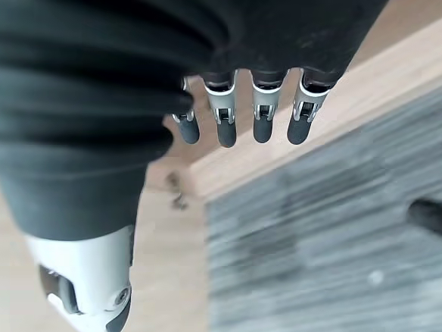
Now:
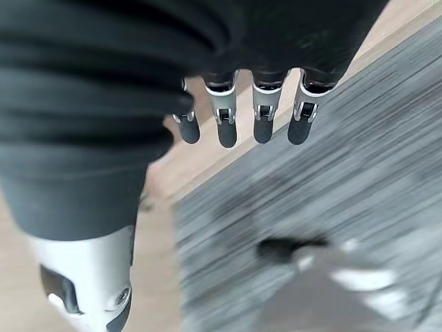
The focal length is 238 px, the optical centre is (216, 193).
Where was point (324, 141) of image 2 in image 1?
[343, 171]
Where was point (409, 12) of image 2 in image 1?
out of view
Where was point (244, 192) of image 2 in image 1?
[255, 209]
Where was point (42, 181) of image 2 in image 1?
on the gripper
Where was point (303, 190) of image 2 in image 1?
[313, 218]
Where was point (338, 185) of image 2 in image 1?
[351, 219]
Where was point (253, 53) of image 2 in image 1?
on the gripper
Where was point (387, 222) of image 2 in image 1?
[395, 268]
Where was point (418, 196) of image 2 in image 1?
[434, 248]
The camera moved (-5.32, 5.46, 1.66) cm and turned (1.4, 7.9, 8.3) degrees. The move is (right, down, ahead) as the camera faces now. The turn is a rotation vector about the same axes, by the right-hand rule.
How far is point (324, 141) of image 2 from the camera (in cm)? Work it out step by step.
In image 1: (343, 171)
Lens distortion: small
Corrected for the turn = (343, 171) rotated by (-1.4, -7.9, -8.3) degrees = (300, 163)
Disparity in x = 300 - 324 = -24 px
Pixels from centre = 300 - 216 = 84 px
Depth = (focal length * move right - pixels from centre * move ahead) / disparity = (238 * (-5.32) - 84 * 1.66) / (-24) = (-1266.16 - 139.44) / (-24) = -1405.6 / (-24) = 58.6 cm
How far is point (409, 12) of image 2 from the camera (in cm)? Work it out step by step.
In image 1: out of view, so can't triangulate
Estimated depth ~ 48.6 cm
